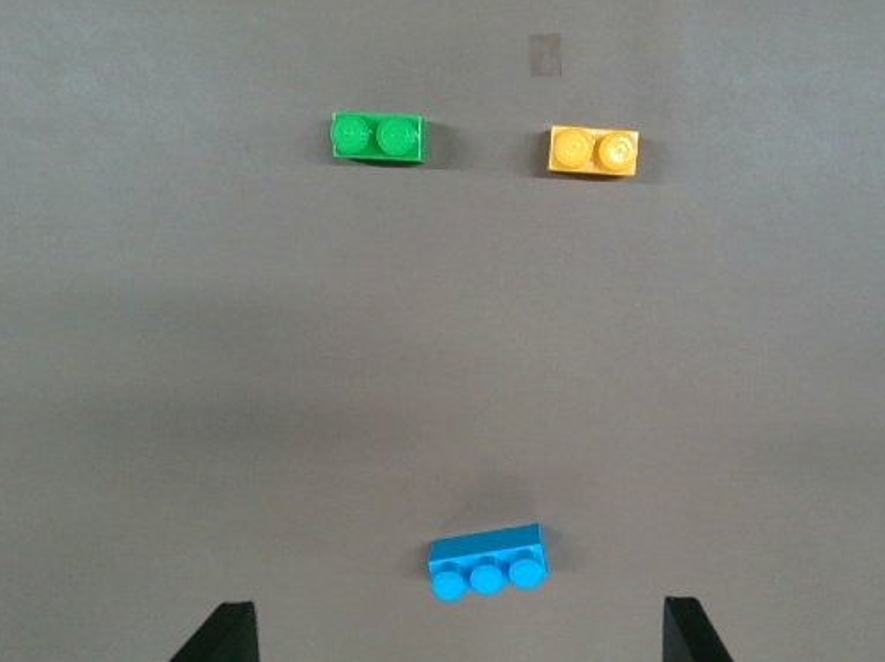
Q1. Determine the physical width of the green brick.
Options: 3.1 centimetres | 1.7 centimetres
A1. 3.1 centimetres

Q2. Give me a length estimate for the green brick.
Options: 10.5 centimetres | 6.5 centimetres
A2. 6.5 centimetres

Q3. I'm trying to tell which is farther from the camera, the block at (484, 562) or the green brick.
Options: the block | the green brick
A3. the block

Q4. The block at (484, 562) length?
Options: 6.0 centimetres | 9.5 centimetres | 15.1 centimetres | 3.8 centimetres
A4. 9.5 centimetres

